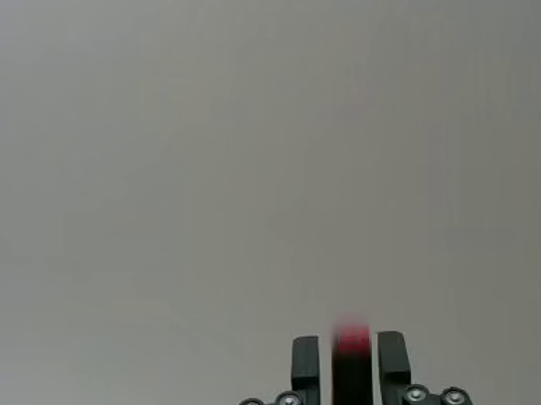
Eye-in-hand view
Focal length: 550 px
(1) Camera-to-point at (x=529, y=253) range?
Solution: 0.298 m
(2) please estimate depth for the point at (x=183, y=187)
Solution: 0.402 m
(3) Between the point at (x=498, y=173) and the point at (x=139, y=306), which is further from where the shot was taken?
Solution: the point at (x=139, y=306)
(4) how far away is the point at (x=10, y=208) from the camera in this shot
Solution: 0.483 m
(5) What's the range from the camera to the point at (x=81, y=113)?
Solution: 0.429 m
(6) What's the camera depth reading for the point at (x=489, y=57)?
Solution: 0.286 m
(7) Distance between the point at (x=498, y=173) and the point at (x=183, y=187) please
Solution: 0.216 m
